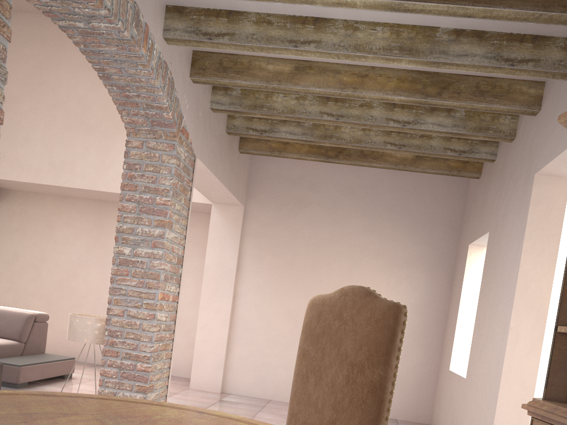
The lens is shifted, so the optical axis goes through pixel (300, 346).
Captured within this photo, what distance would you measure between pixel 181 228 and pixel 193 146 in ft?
2.15

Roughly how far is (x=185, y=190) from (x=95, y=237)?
11.5ft

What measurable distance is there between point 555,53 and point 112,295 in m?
3.31

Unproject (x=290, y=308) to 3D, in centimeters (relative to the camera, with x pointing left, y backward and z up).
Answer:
(12, -599, 45)

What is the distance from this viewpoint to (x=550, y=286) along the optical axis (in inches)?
135

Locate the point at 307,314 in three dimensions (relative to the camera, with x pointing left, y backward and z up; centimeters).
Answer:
(-3, -215, 14)

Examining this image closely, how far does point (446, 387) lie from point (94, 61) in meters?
4.20

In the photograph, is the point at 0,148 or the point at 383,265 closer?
the point at 383,265

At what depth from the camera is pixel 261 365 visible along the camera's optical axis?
19.9 ft

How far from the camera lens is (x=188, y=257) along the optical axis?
267 inches

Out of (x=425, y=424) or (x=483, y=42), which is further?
(x=425, y=424)

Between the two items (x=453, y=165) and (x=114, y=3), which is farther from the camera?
(x=453, y=165)

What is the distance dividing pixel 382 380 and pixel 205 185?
12.8 ft

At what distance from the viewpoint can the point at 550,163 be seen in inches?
125

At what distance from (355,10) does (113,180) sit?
13.4ft

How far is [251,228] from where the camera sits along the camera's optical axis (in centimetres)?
598

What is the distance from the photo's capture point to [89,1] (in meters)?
2.42

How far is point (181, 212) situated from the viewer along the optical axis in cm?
395

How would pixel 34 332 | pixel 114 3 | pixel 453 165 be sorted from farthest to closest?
pixel 34 332 > pixel 453 165 > pixel 114 3

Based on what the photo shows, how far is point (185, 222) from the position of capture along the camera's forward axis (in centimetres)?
407

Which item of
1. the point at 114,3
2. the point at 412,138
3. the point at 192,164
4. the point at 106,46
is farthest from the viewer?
the point at 412,138

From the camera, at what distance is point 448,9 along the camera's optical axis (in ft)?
8.30

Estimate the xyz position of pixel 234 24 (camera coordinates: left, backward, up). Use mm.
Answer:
(411, -3129, 2011)
